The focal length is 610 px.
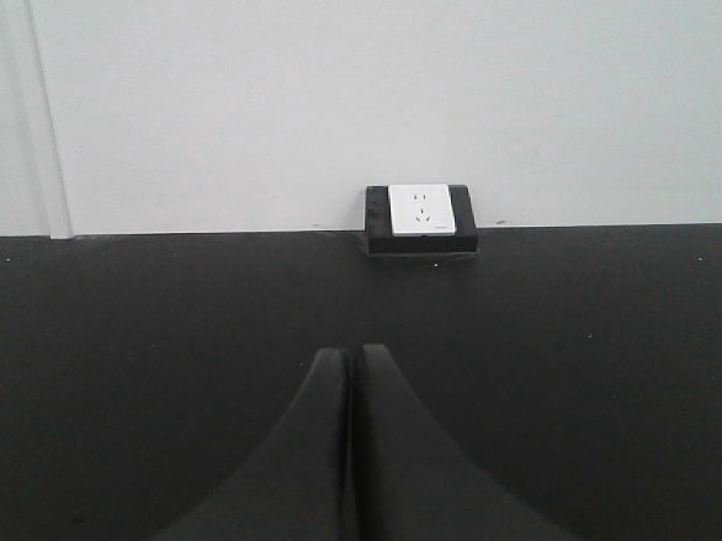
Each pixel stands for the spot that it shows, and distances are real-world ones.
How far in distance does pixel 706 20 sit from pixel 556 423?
1.975ft

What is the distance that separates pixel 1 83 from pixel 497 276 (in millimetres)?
667

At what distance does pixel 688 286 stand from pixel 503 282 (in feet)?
0.710

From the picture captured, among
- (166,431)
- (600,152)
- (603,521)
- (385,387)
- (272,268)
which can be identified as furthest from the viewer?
(600,152)

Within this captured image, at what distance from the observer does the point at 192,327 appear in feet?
1.969

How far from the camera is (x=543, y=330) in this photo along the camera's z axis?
60.9cm

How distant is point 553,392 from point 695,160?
1.719ft

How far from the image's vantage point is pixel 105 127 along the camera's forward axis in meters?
0.793

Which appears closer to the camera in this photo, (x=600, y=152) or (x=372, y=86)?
(x=372, y=86)

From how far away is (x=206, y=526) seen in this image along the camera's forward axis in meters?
0.066

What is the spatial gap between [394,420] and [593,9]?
828mm

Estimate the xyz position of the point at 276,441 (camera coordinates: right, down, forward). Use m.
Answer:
(-0.012, 0.024, 0.088)

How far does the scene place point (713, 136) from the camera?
33.66 inches

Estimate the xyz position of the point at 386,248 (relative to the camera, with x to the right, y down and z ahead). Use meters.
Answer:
(0.032, -0.028, 0.771)

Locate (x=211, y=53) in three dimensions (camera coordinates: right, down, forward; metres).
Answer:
(-0.188, -0.273, 0.748)

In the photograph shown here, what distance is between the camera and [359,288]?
2.229ft

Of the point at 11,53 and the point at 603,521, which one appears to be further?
the point at 11,53

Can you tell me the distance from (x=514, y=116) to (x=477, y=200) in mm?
126

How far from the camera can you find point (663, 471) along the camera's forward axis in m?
0.455

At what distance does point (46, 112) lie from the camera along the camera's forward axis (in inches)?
30.71

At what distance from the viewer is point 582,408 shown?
517mm

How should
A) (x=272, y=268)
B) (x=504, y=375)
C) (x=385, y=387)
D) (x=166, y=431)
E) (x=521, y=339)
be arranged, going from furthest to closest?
(x=272, y=268)
(x=521, y=339)
(x=504, y=375)
(x=166, y=431)
(x=385, y=387)

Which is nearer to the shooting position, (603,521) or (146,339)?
(603,521)
